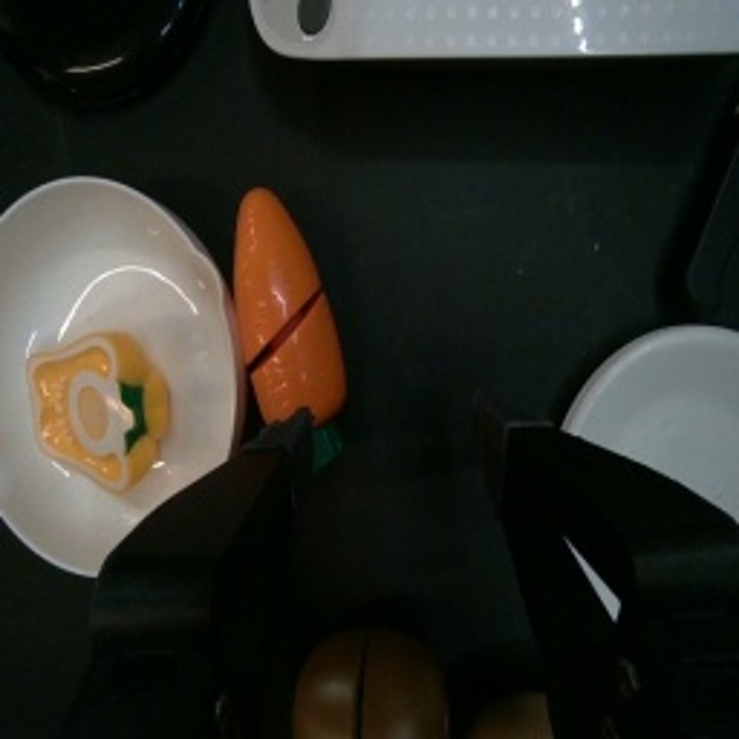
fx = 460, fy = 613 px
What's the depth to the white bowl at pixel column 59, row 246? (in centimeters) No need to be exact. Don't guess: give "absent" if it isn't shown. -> 18
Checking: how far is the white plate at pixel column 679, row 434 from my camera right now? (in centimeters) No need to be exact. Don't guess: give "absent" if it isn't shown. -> 18
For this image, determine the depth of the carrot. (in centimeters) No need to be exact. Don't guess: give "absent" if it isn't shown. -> 17
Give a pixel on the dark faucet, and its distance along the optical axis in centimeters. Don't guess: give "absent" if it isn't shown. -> absent
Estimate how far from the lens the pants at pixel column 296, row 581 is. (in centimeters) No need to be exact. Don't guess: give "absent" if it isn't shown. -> absent
